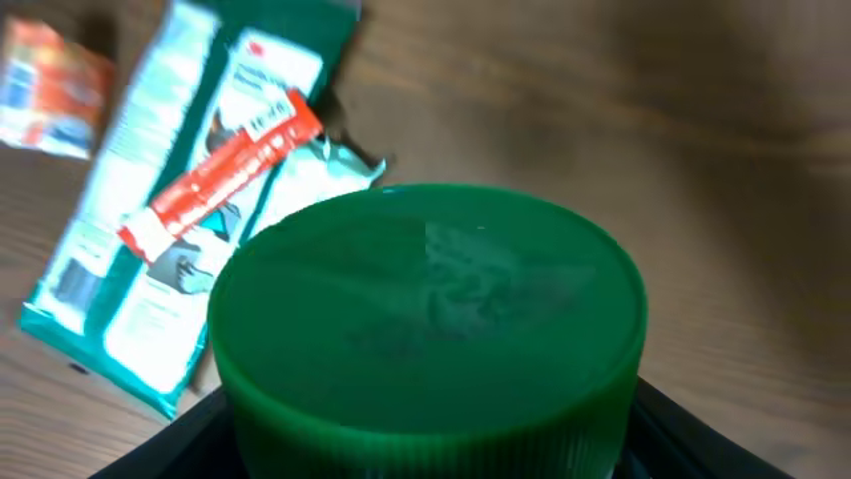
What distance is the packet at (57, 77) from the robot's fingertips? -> 32.2 cm.
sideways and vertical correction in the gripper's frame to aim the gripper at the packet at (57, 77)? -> Left by 23.3 cm / up by 5.1 cm.
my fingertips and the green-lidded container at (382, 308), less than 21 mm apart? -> No.
